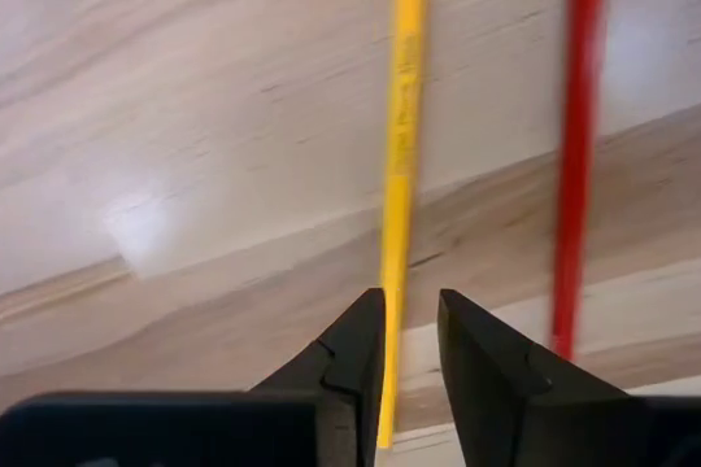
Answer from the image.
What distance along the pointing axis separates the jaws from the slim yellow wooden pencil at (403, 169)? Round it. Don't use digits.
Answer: two centimetres
